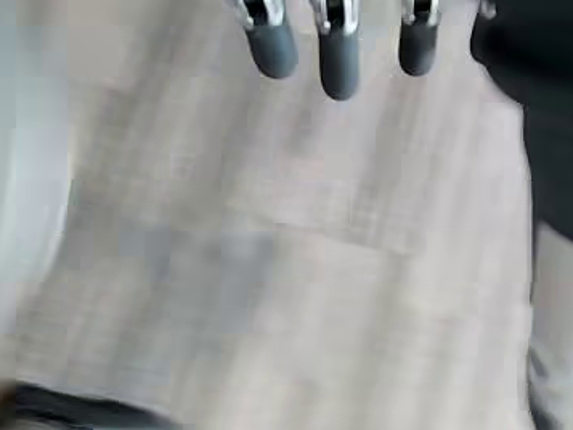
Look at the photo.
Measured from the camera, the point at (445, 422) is 71 centimetres away.
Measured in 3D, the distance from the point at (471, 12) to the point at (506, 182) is 27 centimetres.
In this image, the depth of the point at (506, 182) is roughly 71 centimetres.
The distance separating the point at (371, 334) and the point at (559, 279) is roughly 63 centimetres.
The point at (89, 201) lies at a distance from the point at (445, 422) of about 56 centimetres.
